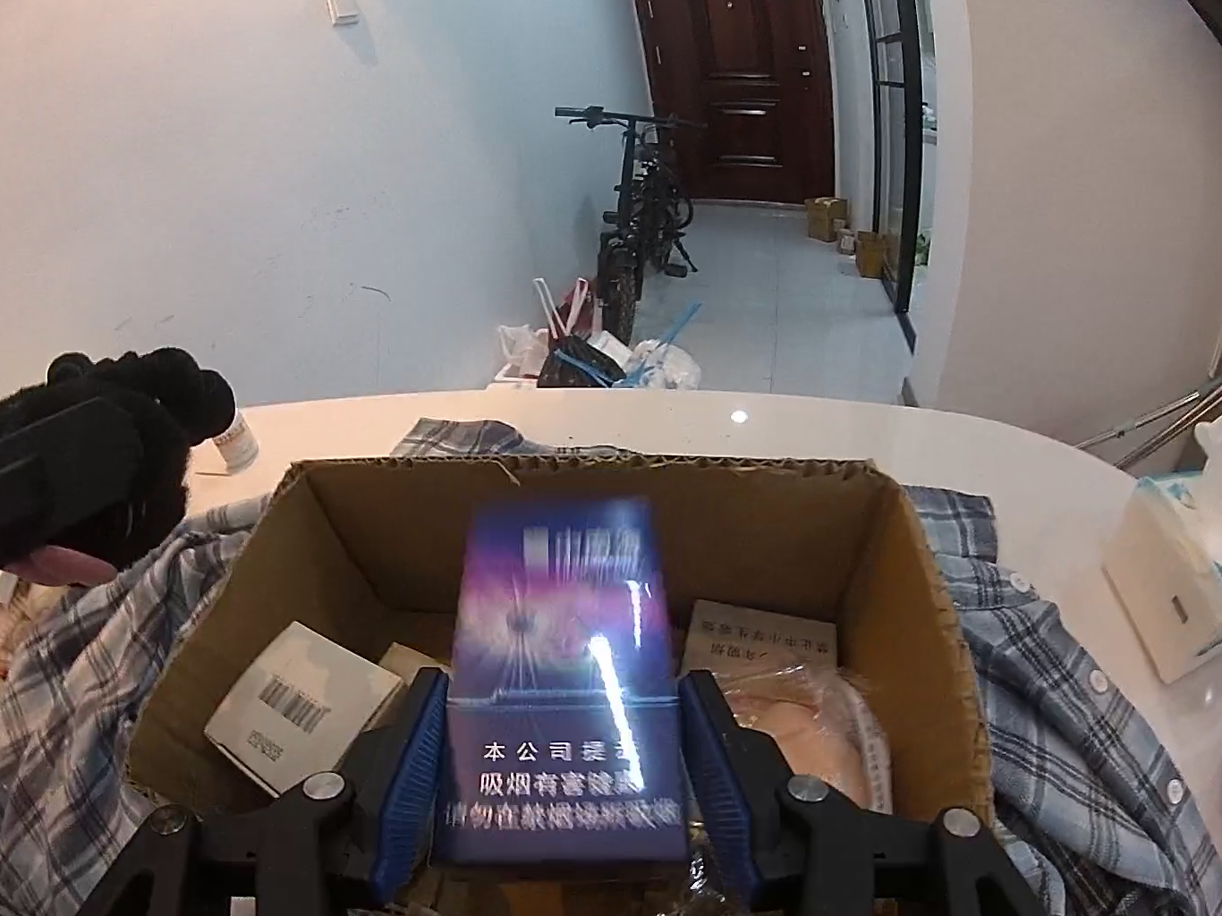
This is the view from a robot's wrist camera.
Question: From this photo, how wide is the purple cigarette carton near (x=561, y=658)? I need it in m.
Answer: about 0.047m

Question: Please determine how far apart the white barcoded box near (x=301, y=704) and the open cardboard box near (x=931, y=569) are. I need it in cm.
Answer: about 17.5cm

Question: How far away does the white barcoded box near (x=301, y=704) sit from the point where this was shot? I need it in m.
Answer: about 0.142m

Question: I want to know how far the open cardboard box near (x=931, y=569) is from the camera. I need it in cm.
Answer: about 11.6cm

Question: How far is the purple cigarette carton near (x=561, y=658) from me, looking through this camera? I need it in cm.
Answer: about 11.0cm

